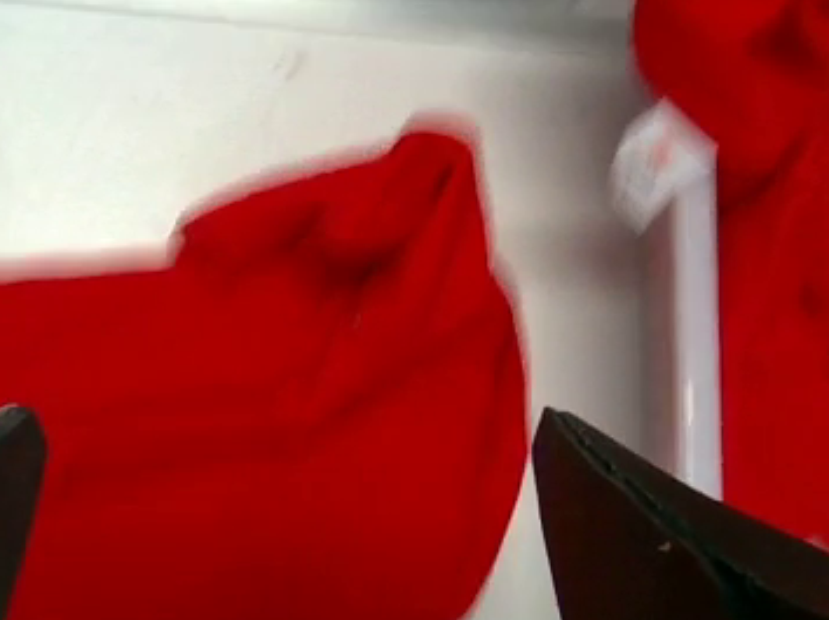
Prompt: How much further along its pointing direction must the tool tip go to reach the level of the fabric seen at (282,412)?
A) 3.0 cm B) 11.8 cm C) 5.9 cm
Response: B) 11.8 cm

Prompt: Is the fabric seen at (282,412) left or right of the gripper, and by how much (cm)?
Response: 1.2 cm to the left

